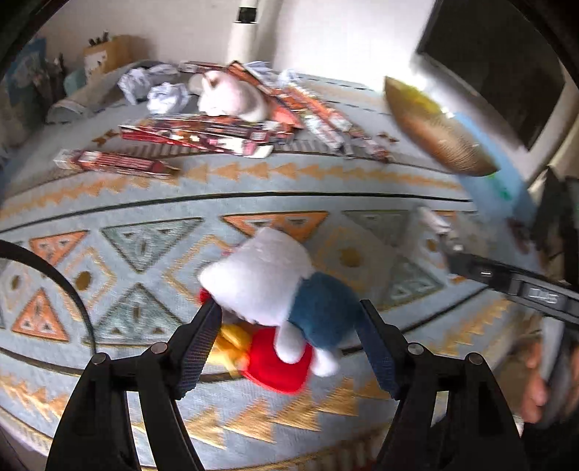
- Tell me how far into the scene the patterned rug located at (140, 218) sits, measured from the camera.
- 14.5 centimeters.
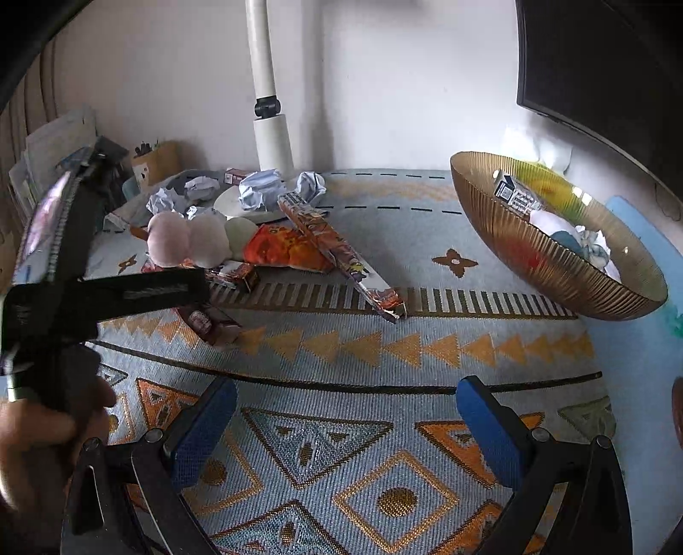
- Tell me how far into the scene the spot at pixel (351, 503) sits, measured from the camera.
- 10.2 centimeters.
